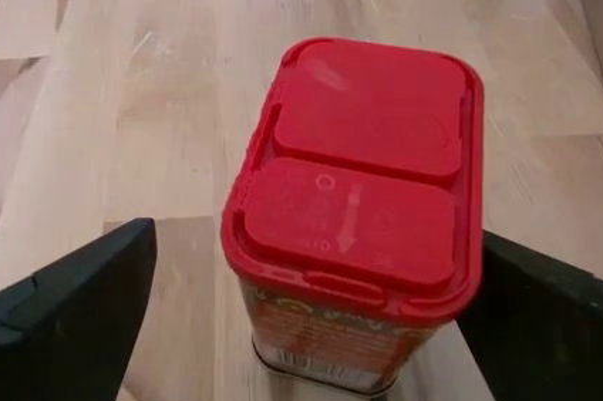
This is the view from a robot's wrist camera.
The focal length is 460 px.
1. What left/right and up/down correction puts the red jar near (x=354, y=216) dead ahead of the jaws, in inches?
Right by 0.3 inches, then up by 0.8 inches.
